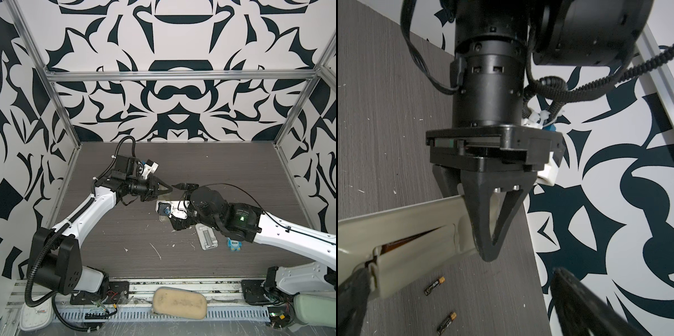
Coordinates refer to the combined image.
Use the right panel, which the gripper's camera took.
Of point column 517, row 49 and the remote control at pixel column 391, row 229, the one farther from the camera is point column 517, row 49.
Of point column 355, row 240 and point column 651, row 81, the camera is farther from point column 651, row 81.
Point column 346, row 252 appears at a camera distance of 82 mm.
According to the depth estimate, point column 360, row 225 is 88 mm from the camera.
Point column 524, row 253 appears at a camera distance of 605 mm.
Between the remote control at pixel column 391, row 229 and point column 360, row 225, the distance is 17 mm.
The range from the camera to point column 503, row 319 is 458 mm.
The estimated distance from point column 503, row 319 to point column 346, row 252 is 487 mm.
